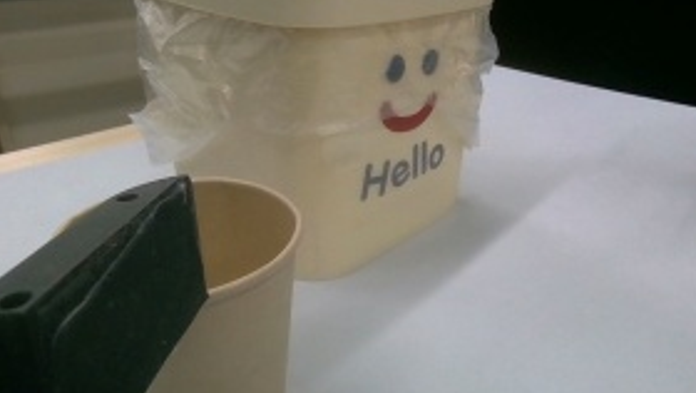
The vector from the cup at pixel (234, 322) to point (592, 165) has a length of 13.7 inches.
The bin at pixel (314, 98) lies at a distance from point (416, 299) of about 4.4 inches.
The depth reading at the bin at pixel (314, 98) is 9.1 inches.
